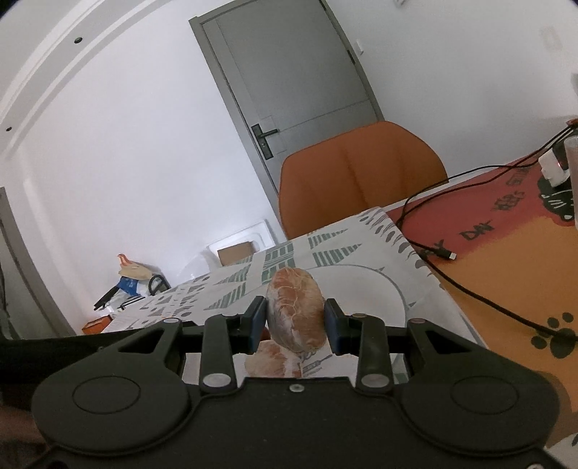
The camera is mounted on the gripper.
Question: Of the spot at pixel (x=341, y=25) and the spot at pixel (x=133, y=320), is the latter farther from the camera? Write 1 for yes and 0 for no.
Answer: 0

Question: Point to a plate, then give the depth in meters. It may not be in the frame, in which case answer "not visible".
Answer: (x=368, y=288), 0.23 m

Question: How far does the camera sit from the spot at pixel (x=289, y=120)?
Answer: Approximately 1.59 m

